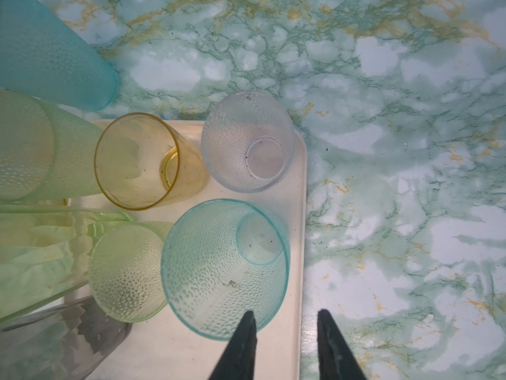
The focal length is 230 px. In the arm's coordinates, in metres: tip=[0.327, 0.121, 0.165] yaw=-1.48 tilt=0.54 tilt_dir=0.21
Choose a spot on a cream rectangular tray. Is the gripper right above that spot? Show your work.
Cream rectangular tray: pixel (160, 366)
Spot straight below the gripper: (292, 252)
Error right in the image ~ -0.151 m
Error up in the image ~ -0.122 m
Image right, in the arm's axes = (cos(yaw), sin(yaw)) = (cos(-1.48), sin(-1.48)) = (0.091, -0.996)
Image up, in the arm's axes = (-sin(yaw), cos(yaw)) = (0.996, 0.091)
Move = error right * image right + error up * image up = -0.151 * (0.091, -0.996) + (-0.122) * (0.996, 0.091) = (-0.135, 0.139) m
Target = tip + move = (0.327, 0.121) + (-0.135, 0.139) = (0.192, 0.260) m
Distance to move = sqrt((-0.135)**2 + 0.139**2) = 0.194 m
Lined up (within 0.02 m)? 0.194 >= 0.02, so no
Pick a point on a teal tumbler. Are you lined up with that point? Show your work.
Teal tumbler: pixel (248, 231)
Spot straight below the gripper: (292, 252)
Error right in the image ~ -0.048 m
Error up in the image ~ 0.020 m
Image right, in the arm's axes = (cos(yaw), sin(yaw)) = (cos(-1.48), sin(-1.48)) = (0.091, -0.996)
Image up, in the arm's axes = (-sin(yaw), cos(yaw)) = (0.996, 0.091)
Move = error right * image right + error up * image up = -0.048 * (0.091, -0.996) + 0.020 * (0.996, 0.091) = (0.016, 0.050) m
Target = tip + move = (0.327, 0.121) + (0.016, 0.050) = (0.343, 0.171) m
Distance to move = sqrt(0.016**2 + 0.050**2) = 0.052 m
Lined up (within 0.02 m)? 0.052 >= 0.02, so no
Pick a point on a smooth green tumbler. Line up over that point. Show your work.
Smooth green tumbler: pixel (16, 250)
Spot straight below the gripper: (292, 252)
Error right in the image ~ -0.170 m
Error up in the image ~ 0.020 m
Image right, in the arm's axes = (cos(yaw), sin(yaw)) = (cos(-1.48), sin(-1.48)) = (0.091, -0.996)
Image up, in the arm's axes = (-sin(yaw), cos(yaw)) = (0.996, 0.091)
Move = error right * image right + error up * image up = -0.170 * (0.091, -0.996) + 0.020 * (0.996, 0.091) = (0.004, 0.171) m
Target = tip + move = (0.327, 0.121) + (0.004, 0.171) = (0.331, 0.292) m
Distance to move = sqrt(0.004**2 + 0.171**2) = 0.171 m
Lined up to begin with (within 0.02 m)? 0.171 >= 0.02, so no
